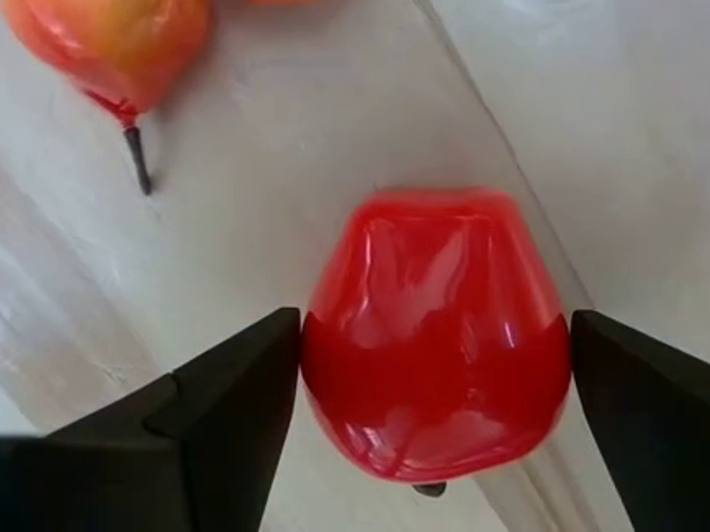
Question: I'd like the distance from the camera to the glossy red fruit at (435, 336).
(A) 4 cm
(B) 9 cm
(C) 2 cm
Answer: B

